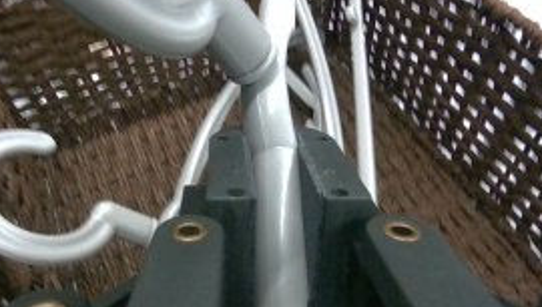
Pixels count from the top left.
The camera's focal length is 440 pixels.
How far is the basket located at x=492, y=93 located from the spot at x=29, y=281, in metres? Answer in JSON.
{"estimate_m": 0.24}
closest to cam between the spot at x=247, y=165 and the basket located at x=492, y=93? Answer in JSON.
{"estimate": "spot at x=247, y=165"}
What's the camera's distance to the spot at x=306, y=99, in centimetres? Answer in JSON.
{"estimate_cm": 32}
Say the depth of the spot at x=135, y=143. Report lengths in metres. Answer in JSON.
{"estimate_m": 0.30}
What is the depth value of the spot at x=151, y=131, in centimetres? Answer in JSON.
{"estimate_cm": 31}
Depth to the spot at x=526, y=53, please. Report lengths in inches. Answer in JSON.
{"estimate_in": 8}
